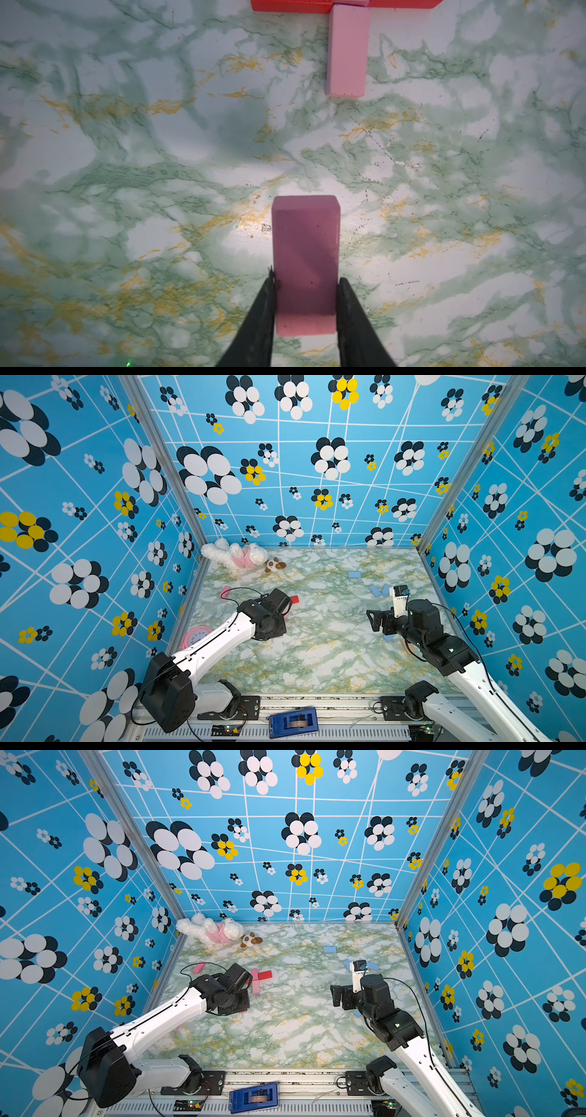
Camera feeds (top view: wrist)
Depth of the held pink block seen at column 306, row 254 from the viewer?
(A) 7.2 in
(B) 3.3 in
B
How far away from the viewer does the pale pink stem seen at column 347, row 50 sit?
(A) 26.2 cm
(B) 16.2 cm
B
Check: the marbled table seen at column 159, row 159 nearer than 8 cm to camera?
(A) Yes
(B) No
B
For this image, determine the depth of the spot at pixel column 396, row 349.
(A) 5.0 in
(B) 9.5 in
B
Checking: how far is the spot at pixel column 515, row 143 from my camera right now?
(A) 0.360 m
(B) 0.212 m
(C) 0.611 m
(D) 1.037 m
B
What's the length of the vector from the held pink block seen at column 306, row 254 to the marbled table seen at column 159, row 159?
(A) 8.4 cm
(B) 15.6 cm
B
